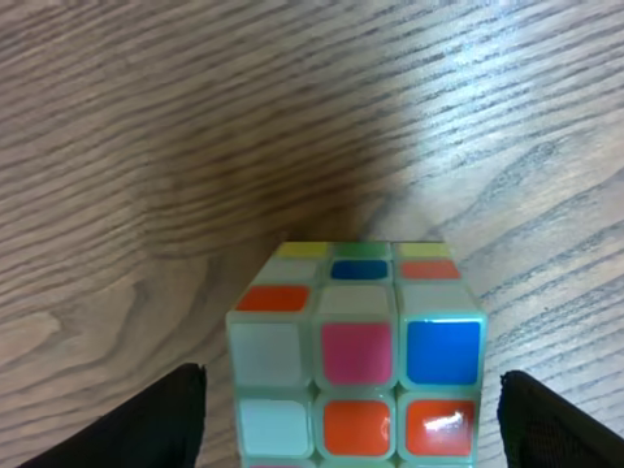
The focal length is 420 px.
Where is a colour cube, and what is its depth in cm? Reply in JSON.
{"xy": [358, 317], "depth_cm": 9.4}
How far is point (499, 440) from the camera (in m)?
0.161
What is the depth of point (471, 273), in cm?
14.4
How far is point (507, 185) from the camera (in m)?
0.136
